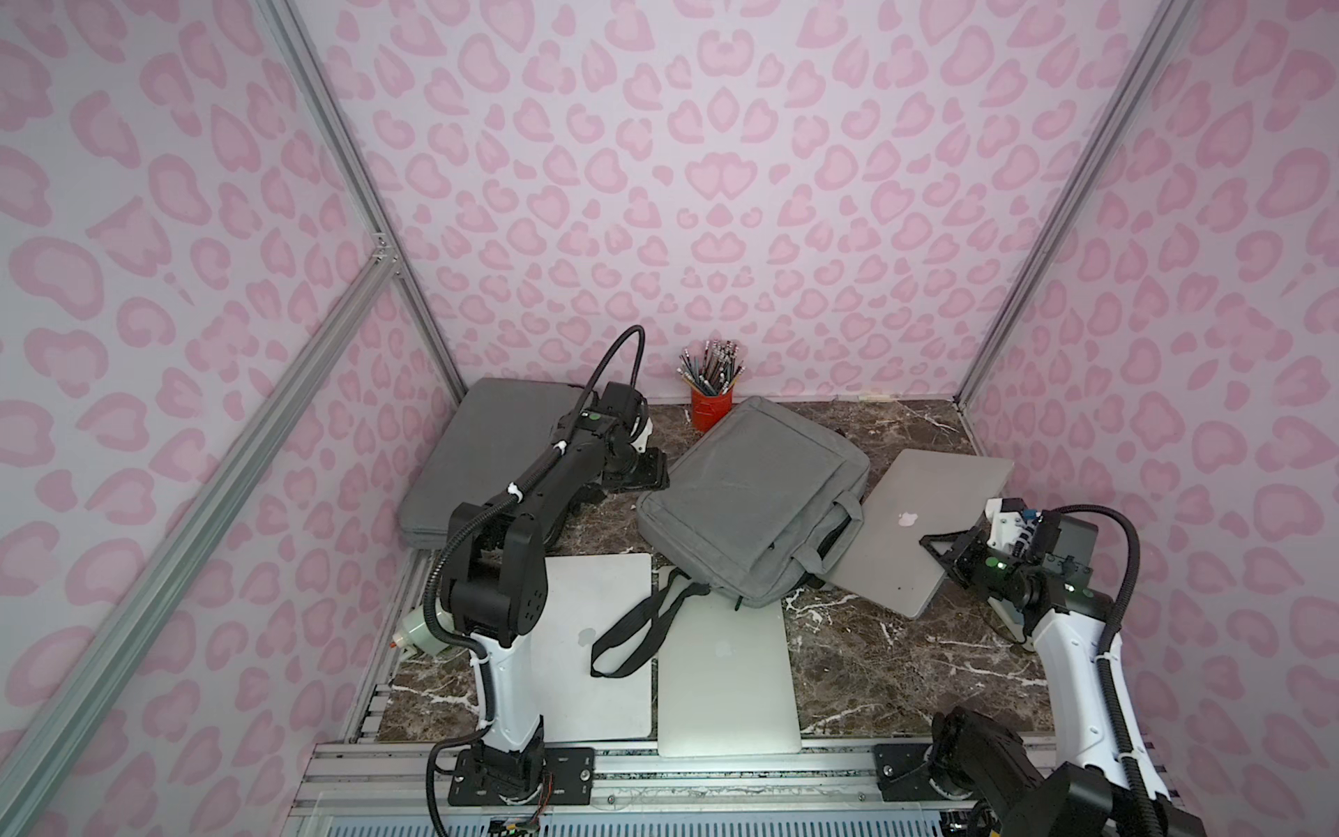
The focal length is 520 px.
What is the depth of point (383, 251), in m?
0.925
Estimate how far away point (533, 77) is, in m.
0.785
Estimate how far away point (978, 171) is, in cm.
88.3
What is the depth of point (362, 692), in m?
0.878
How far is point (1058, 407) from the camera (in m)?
0.970
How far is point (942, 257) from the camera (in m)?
0.997
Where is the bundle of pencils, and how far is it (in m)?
(713, 374), 1.113 m
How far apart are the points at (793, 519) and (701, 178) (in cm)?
61.8
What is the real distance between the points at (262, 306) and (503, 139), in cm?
43.7
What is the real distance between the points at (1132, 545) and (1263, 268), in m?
0.388
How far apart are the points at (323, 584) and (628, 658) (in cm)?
48.6
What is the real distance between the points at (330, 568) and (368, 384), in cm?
31.9
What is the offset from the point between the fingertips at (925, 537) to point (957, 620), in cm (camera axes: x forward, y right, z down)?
8.3, 9.3, 15.7
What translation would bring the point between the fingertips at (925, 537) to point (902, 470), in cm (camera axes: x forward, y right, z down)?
17.6, 3.6, -9.6
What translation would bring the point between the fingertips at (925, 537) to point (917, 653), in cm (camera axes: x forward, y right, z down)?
5.0, 1.0, 20.1
